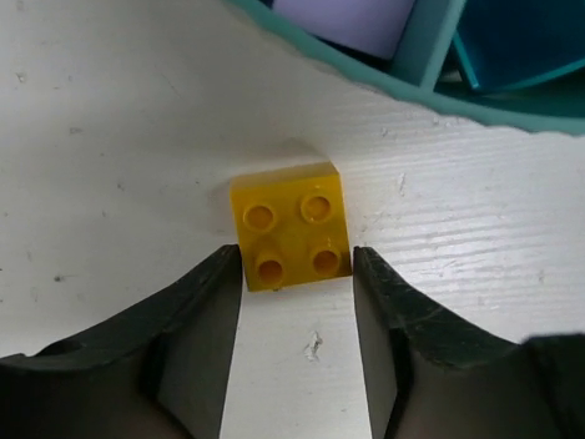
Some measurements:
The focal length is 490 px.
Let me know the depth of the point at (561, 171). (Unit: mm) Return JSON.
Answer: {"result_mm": 158}
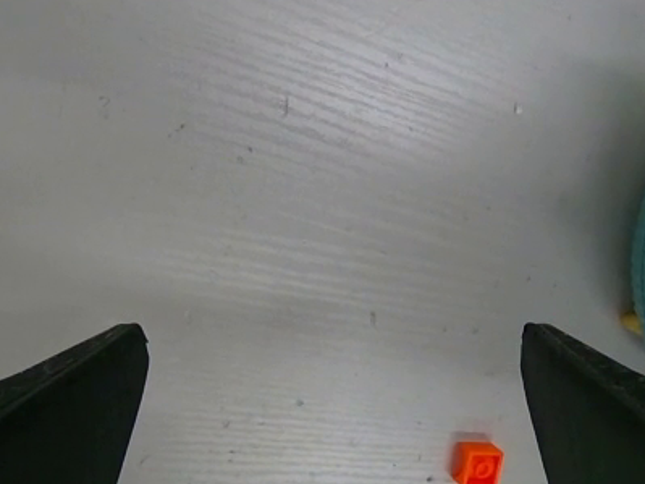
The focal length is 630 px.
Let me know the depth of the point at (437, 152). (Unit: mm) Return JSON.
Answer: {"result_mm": 228}
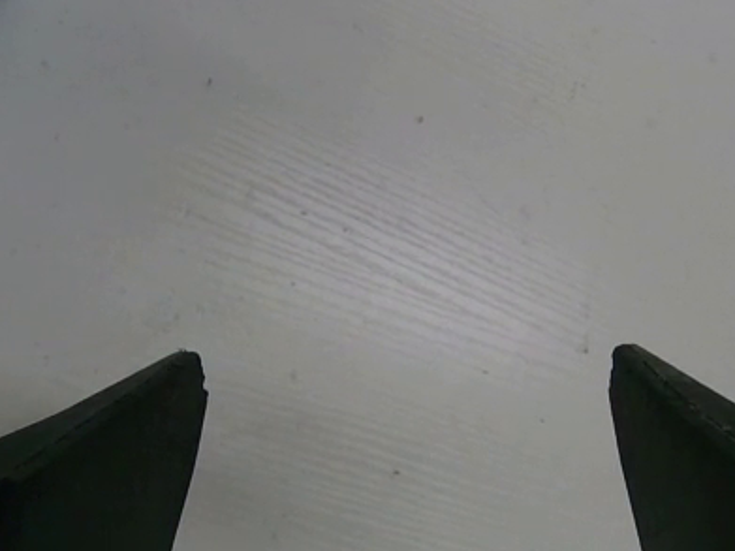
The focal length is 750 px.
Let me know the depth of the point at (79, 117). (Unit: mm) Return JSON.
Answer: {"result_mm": 289}
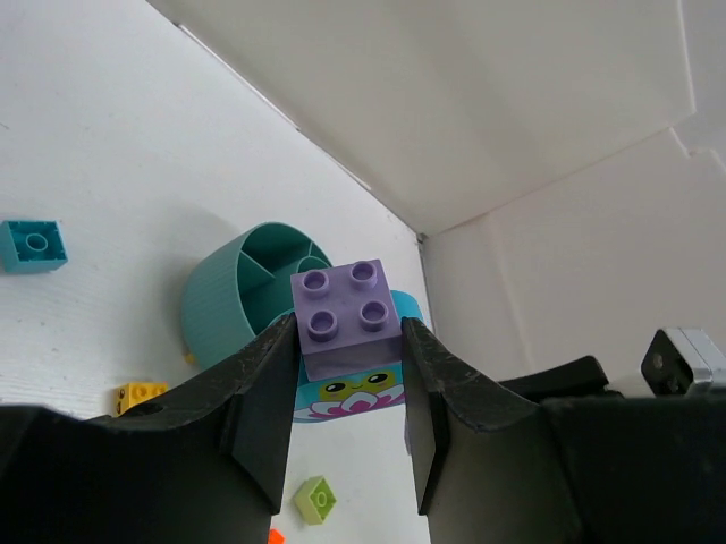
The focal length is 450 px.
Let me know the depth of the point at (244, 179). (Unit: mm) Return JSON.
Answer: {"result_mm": 548}
